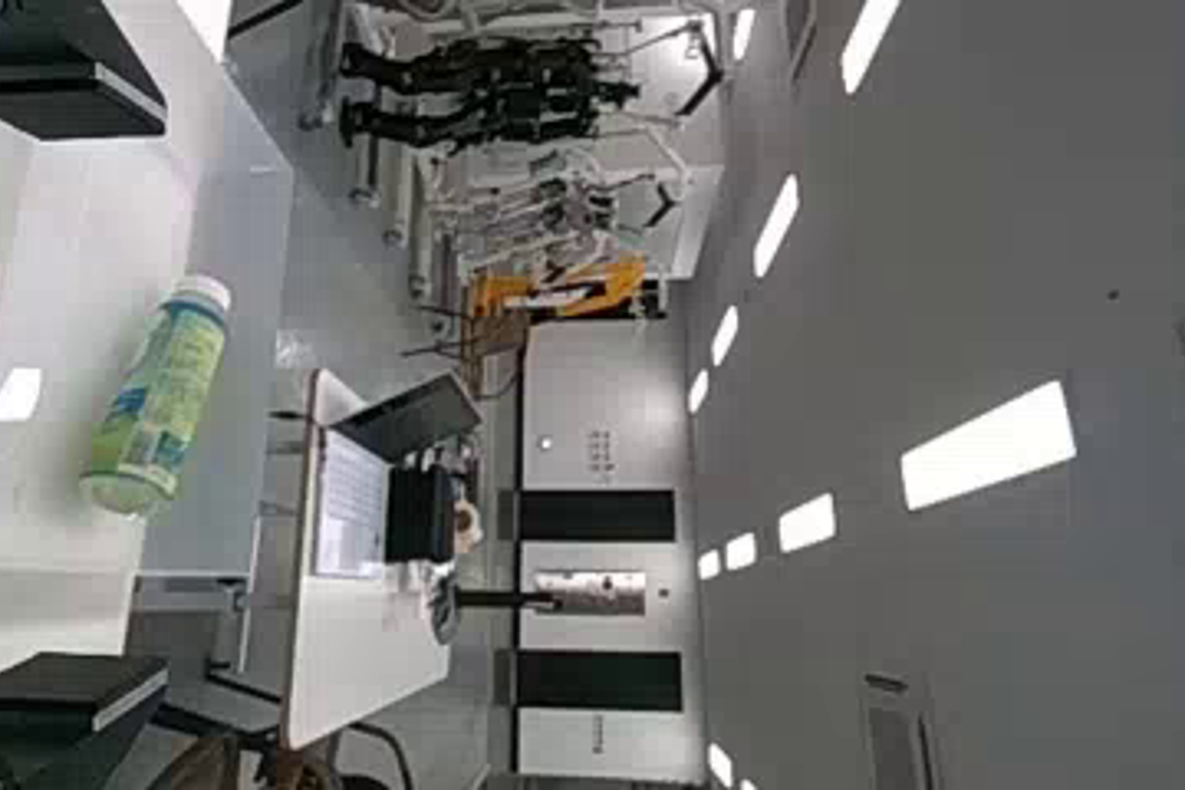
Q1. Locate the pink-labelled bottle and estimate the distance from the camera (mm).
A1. Not visible

